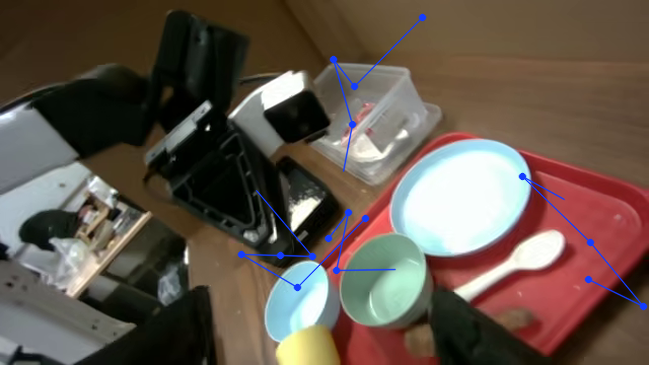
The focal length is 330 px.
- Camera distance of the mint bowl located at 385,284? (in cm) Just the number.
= 43.1
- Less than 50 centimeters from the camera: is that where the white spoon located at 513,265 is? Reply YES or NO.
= YES
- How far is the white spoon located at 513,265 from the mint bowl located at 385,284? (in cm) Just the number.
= 15.3
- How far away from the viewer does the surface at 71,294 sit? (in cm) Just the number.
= 175.3
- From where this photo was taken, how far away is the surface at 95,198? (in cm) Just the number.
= 182.6
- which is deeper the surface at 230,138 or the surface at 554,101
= surface at 554,101
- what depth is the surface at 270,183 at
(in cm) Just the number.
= 24.5
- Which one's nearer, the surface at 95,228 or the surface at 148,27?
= surface at 148,27
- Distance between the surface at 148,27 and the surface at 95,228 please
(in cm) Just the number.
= 147.4
